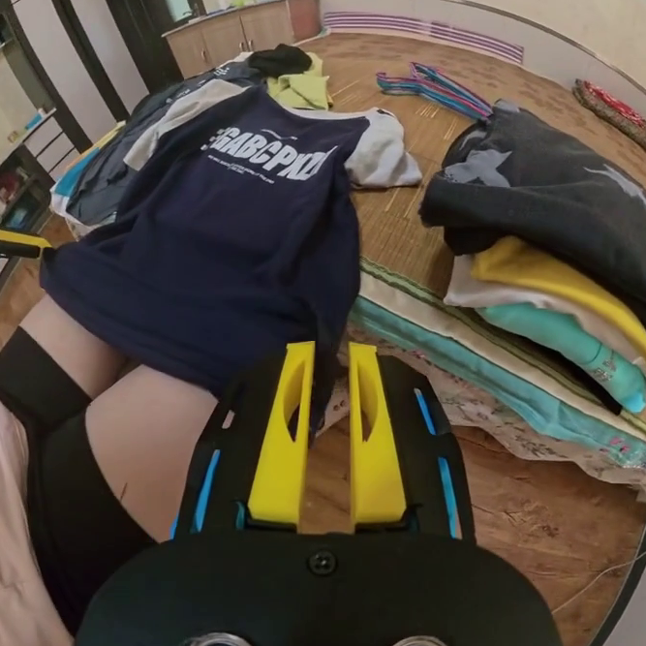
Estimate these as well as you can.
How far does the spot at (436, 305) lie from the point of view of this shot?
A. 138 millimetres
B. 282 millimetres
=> B
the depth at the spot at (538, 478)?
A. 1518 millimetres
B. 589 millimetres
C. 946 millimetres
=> B
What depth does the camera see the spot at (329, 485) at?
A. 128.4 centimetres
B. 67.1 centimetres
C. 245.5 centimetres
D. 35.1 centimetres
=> B
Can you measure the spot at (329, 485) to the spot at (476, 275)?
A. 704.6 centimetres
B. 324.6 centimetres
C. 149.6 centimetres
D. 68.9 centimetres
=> D
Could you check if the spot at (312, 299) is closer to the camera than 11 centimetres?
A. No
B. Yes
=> A
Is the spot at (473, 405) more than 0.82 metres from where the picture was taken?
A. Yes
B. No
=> B
